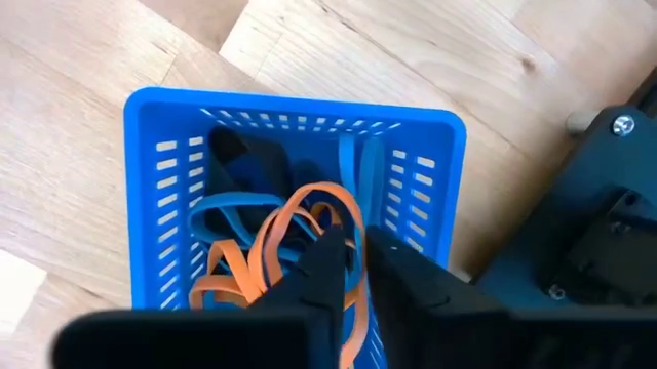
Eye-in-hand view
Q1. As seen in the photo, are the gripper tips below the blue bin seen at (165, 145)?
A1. Yes.

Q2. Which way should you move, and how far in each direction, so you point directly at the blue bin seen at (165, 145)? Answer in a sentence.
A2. It needs 0.070 metres left and 0.026 metres up.

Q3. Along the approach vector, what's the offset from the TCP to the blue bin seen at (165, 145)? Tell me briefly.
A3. Approx. 0.025 metres.

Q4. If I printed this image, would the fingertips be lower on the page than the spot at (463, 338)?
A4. No.

